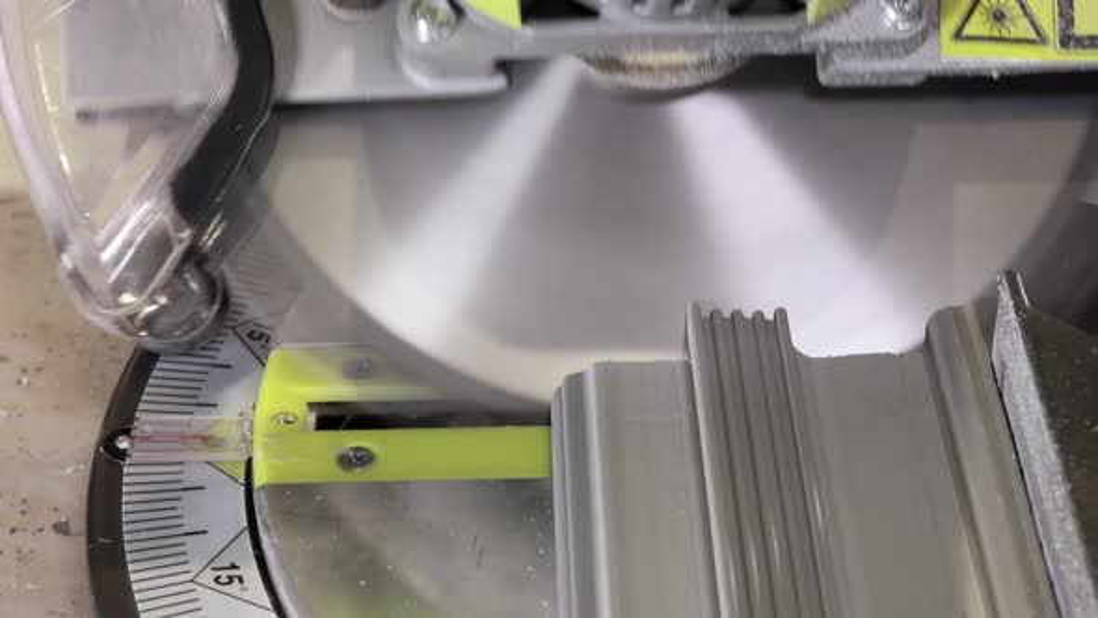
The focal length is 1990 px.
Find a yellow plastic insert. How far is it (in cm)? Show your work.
Position in the image: (389, 447)
Edges: (255, 406), (549, 462)
Span in the image = √((549 − 255)² + (462 − 406)²) = 299 px
Real span ≈ 10.0 cm
Distance from the camera = focal length × real span ÷ span in the image = 1990 × 10.0 ÷ 299 = 66.6 cm
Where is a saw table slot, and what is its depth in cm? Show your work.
Position in the image: (412, 416)
Edges: (309, 416), (546, 416)
Span in the image = 546 − 309 = 237 px
Real span ≈ 8.0 cm
Distance from the camera = focal length × real span ÷ span in the image = 1990 × 8.0 ÷ 237 = 67.2 cm
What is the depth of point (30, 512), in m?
0.688
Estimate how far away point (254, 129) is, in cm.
69.8
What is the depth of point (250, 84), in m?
0.690
